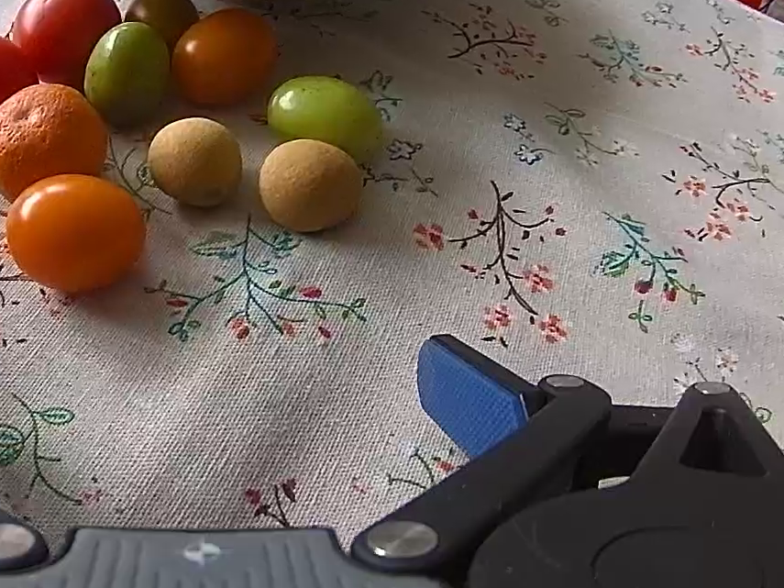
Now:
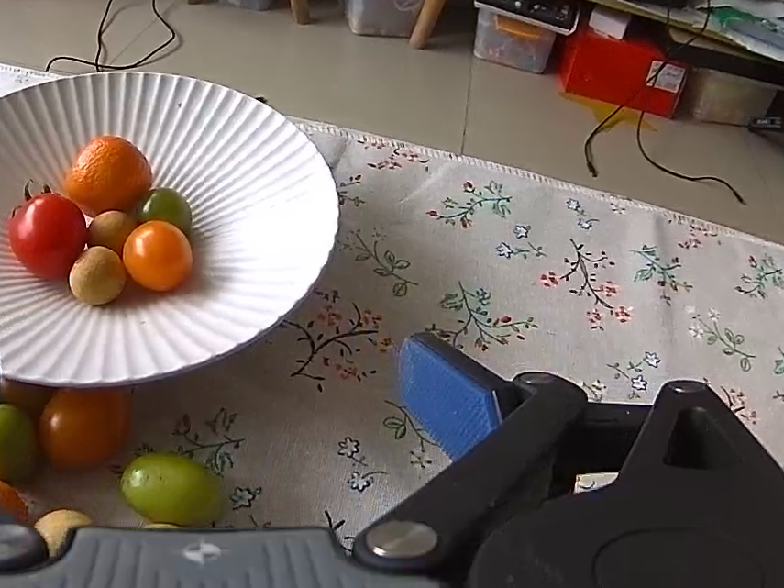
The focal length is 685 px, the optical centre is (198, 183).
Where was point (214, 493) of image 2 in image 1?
[372, 118]
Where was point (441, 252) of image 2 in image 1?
[587, 4]
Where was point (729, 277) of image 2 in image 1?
out of view
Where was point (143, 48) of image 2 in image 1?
out of view
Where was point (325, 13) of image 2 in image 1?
out of view
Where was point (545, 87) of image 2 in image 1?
hidden
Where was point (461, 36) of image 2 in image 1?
out of view
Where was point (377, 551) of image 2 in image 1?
on the gripper
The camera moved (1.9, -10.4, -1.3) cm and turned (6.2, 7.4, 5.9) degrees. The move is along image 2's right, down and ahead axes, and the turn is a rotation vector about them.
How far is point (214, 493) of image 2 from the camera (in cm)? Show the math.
In image 1: (372, 118)
Lens distortion: too large to triangulate
Depth by eye ≈ 21.1 cm
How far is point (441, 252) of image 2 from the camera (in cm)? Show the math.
In image 1: (587, 4)
Lens distortion: too large to triangulate
Depth by eye ≈ 32.3 cm
